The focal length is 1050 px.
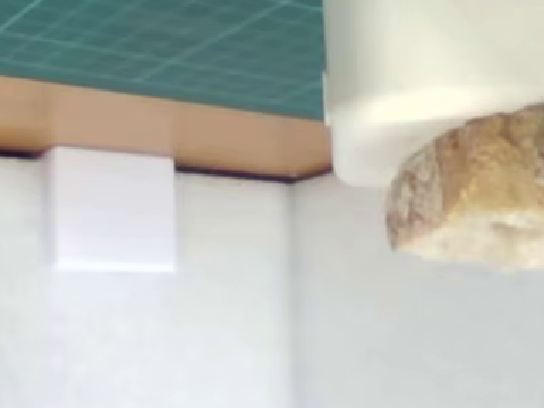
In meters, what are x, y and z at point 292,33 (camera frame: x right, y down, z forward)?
(0.008, -0.064, 0.393)

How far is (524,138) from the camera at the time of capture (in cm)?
27.5

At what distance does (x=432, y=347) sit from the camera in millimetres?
569

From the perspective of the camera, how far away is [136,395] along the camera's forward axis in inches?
23.05

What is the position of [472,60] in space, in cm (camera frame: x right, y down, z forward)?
(5.3, -3.8, 27.9)

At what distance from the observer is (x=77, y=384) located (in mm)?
566

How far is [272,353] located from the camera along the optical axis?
649mm

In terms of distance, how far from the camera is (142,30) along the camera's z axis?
0.380m

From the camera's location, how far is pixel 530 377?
517 mm

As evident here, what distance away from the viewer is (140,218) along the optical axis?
23.38 inches

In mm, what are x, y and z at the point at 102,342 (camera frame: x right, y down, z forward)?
(-94, 77, 578)

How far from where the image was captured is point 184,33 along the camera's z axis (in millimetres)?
386

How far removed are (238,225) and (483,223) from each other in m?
0.365
